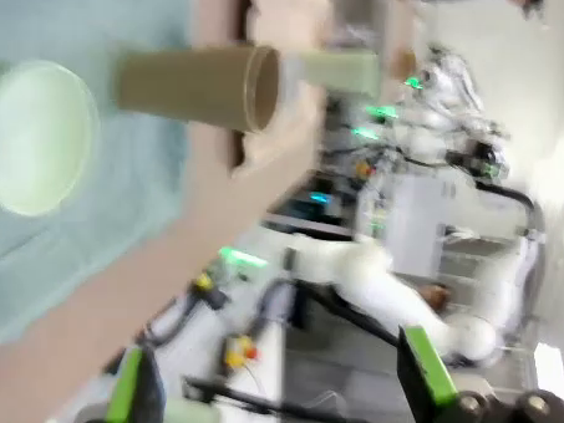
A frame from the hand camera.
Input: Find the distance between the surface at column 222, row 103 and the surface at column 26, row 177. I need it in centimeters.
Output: 18.4 centimeters
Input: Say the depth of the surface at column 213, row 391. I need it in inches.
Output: 33.8 inches
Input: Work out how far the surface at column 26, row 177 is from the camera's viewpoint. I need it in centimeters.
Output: 33.9 centimeters
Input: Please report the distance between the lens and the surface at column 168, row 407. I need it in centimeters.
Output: 84.0 centimeters
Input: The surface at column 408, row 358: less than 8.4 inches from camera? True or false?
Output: true
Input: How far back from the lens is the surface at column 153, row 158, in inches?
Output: 20.8 inches
